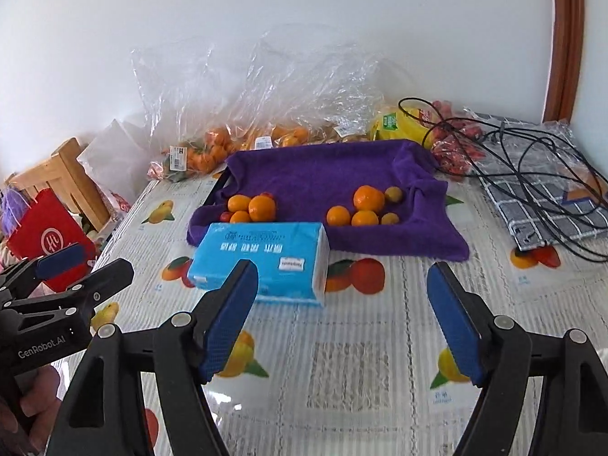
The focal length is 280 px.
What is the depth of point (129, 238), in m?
0.42
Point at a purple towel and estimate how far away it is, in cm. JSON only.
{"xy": [308, 179], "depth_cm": 48.1}
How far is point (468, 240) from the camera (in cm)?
34.0
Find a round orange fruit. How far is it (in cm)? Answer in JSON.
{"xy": [368, 199], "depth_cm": 37.5}
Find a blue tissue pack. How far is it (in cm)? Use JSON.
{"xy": [290, 255], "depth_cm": 28.6}
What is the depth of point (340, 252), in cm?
35.7
